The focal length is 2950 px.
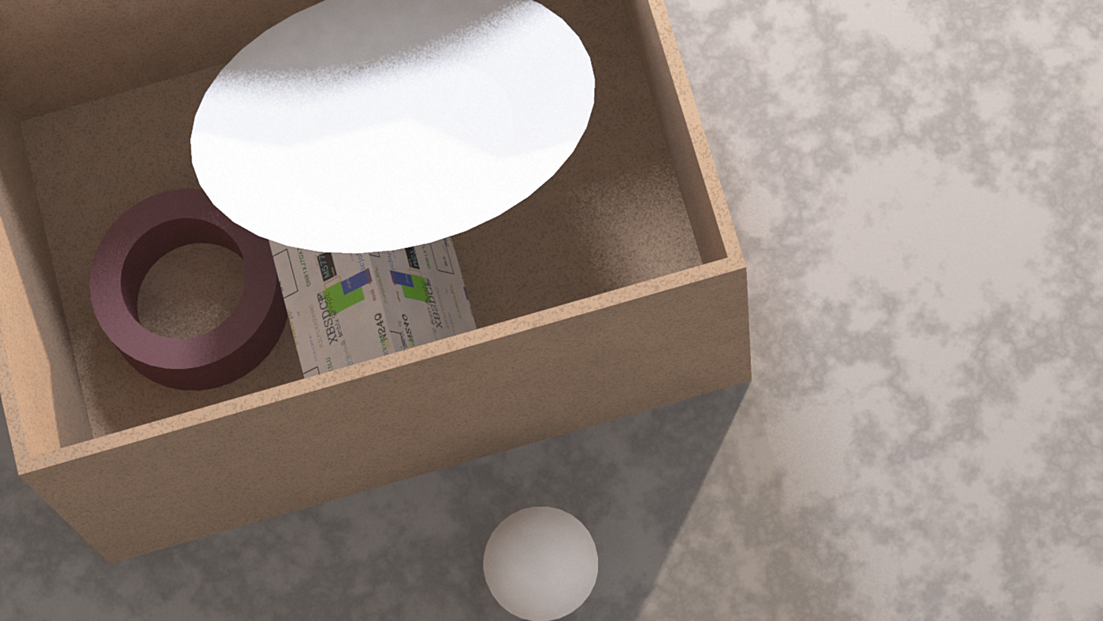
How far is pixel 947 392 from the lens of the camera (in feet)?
5.769

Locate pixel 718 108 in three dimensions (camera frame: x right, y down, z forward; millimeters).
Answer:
(103, -125, 1823)

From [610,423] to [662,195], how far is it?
0.481ft

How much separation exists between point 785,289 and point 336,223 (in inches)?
12.13

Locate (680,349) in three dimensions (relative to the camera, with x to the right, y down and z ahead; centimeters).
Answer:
(7.3, 2.2, 166.9)

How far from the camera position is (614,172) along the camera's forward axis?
1812 mm

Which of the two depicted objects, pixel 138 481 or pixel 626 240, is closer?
pixel 138 481

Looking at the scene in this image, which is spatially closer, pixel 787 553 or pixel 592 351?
pixel 592 351

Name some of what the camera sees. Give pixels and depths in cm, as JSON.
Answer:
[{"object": "ball", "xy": [540, 563], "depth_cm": 167.9}]

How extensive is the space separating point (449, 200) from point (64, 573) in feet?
1.146

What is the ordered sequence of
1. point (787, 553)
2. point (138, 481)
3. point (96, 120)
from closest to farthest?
point (138, 481), point (787, 553), point (96, 120)

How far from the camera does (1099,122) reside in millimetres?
1801

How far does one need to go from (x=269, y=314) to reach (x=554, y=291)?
0.174m

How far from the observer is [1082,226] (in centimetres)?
178.2

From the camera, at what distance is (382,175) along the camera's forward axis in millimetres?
1656

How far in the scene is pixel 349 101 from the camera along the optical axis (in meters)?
1.706

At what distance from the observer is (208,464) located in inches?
64.24

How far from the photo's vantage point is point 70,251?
71.85 inches
